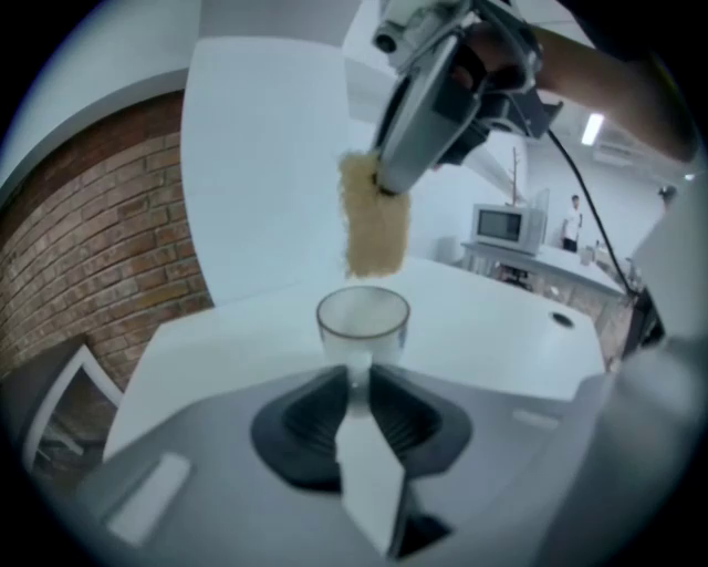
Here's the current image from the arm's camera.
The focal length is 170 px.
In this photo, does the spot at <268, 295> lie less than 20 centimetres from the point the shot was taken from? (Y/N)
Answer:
N
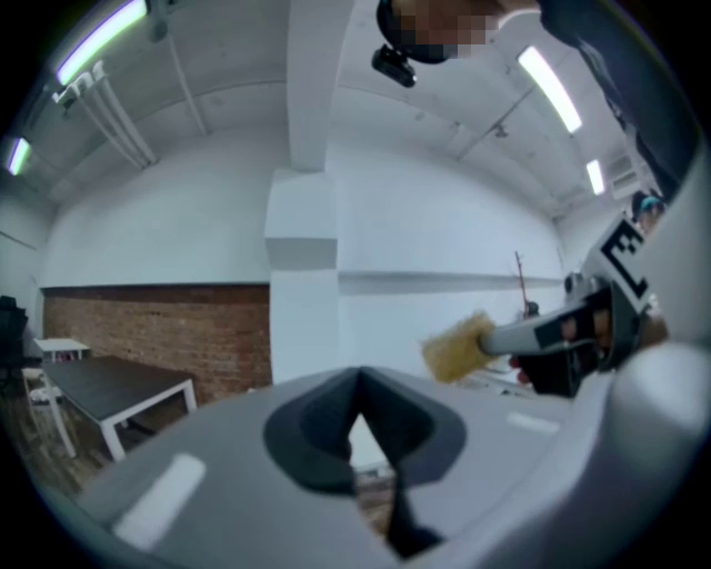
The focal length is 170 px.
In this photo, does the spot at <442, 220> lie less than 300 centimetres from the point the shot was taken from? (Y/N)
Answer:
Y
